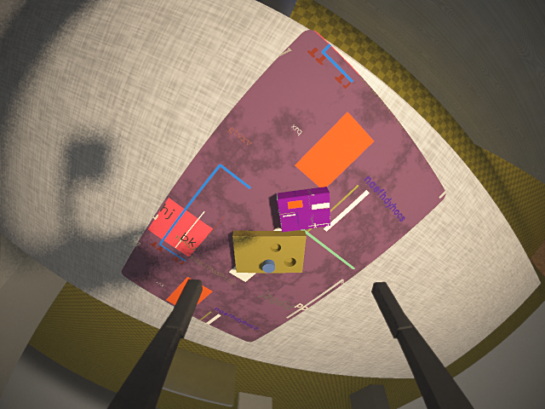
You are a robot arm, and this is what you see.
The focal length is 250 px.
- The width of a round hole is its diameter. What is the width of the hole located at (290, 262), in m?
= 0.015
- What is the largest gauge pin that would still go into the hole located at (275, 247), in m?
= 0.013
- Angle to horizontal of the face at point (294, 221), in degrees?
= 0
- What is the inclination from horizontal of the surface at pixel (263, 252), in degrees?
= 0
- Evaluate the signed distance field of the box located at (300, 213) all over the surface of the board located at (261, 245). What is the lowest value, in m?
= 0.008
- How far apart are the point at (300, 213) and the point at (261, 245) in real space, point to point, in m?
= 0.062
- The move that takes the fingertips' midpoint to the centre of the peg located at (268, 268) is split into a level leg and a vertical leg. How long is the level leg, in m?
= 0.105
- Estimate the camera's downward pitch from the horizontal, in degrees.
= 61
